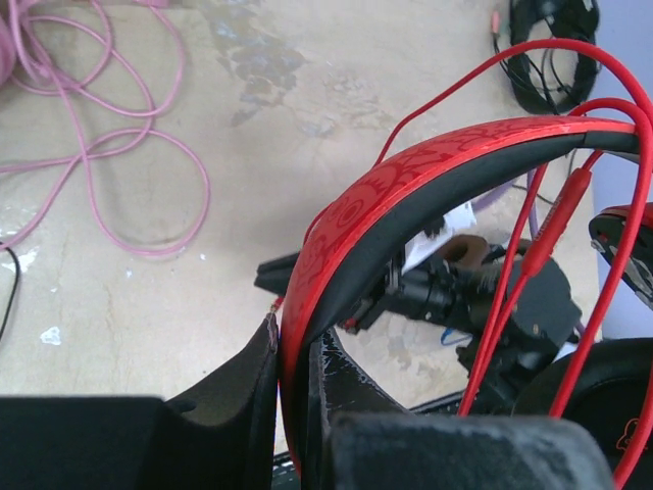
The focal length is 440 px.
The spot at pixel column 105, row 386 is 0.0 centimetres above the table.
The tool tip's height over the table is 32.4 centimetres.
